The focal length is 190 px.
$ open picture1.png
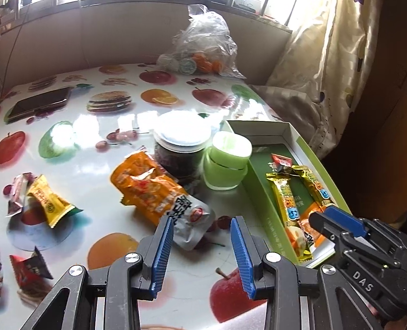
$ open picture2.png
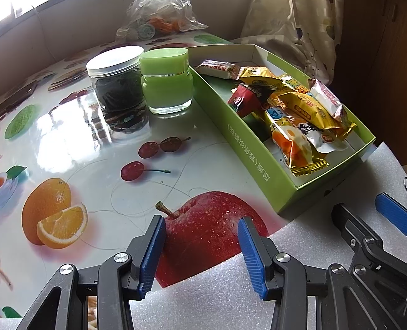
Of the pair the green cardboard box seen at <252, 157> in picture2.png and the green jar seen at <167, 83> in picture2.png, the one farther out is the green jar.
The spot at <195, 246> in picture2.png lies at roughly 0.12 meters from the camera.
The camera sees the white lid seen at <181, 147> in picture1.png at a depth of 0.21 meters.
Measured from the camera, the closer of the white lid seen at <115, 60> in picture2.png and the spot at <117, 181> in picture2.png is the spot at <117, 181> in picture2.png.
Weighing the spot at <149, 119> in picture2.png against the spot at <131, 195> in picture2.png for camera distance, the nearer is the spot at <131, 195> in picture2.png.
